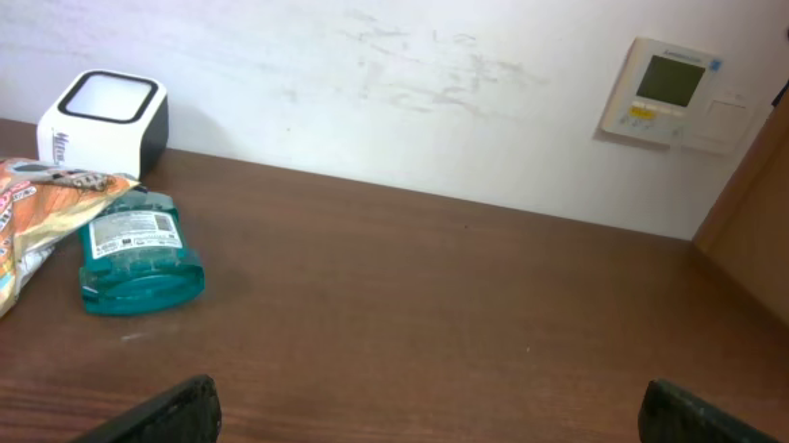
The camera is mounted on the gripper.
How far is the snack packet displaced sideways from the gripper fingers?
Left 271 millimetres.
What's the approach-axis offset to the snack packet from the fingertips?
224 millimetres.
